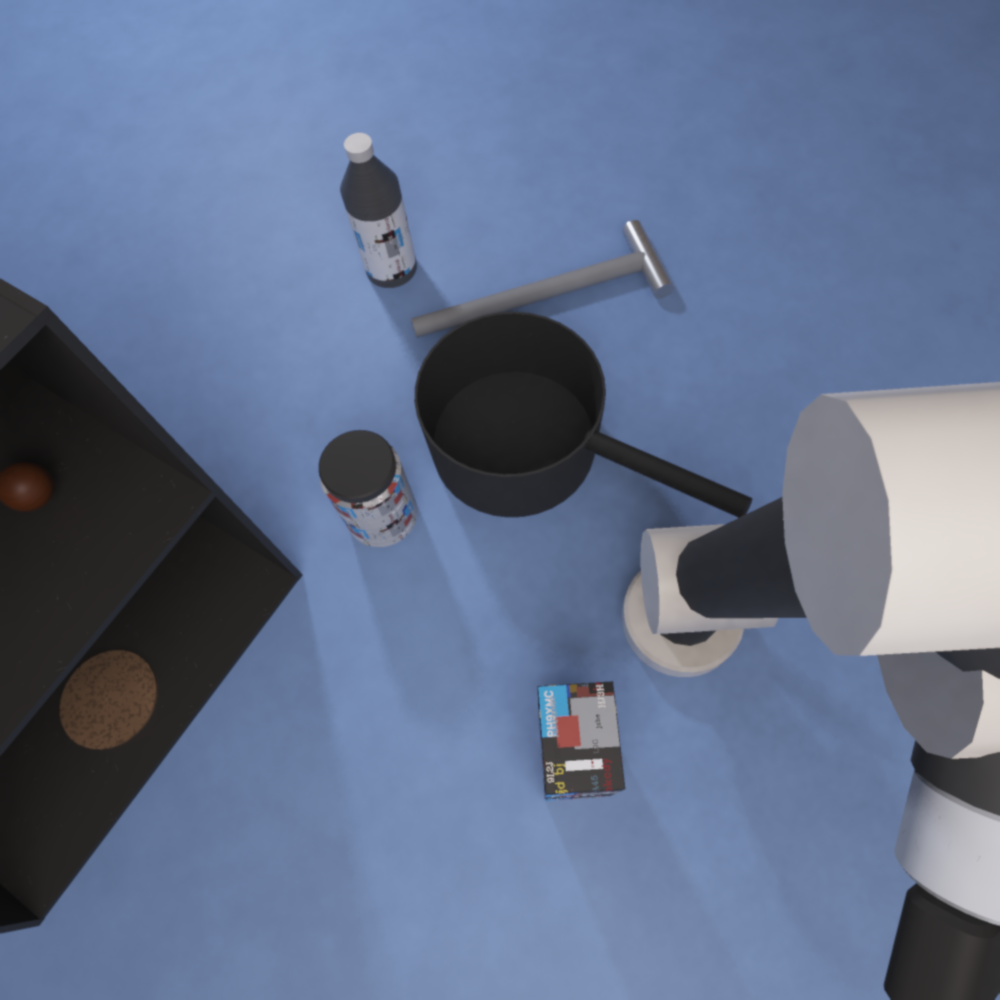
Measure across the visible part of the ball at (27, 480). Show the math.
True size ≈ 3.8 cm
Endpoints: (27, 462), (27, 510)
Size in pixels = 510 - 462 = 48 px
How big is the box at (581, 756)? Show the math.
True size ≈ 8.5 cm
Endpoints: (576, 684), (585, 797)
Size in pixels = sqrt((585 - 576)^2 + (797 - 684)^2) = 113 px
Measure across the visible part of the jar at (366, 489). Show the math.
True size ≈ 7.7 cm
Endpoints: (336, 509), (402, 466)
Size in pixels = sqrt((402 - 336)^2 + (509 - 466)^2) = 79 px
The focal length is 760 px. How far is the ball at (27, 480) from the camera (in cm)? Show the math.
Depth = focal length * true size / size in pixels = 760 * 3.8 / 48 = 60.2 cm
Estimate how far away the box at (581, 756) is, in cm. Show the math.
Depth = focal length * true size / size in pixels = 760 * 8.5 / 113 = 57.2 cm
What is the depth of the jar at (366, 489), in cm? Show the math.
Depth = focal length * true size / size in pixels = 760 * 7.7 / 79 = 74.1 cm
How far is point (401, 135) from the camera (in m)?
1.102
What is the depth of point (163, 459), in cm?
61.8
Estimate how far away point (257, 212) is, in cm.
105.7
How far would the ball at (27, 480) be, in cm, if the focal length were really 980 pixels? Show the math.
Depth = focal length * true size / size in pixels = 980 * 3.8 / 48 = 77.6 cm
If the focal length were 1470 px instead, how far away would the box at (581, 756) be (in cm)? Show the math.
Depth = focal length * true size / size in pixels = 1470 * 8.5 / 113 = 110.6 cm
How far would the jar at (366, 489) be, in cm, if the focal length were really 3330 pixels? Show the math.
Depth = focal length * true size / size in pixels = 3330 * 7.7 / 79 = 324.6 cm
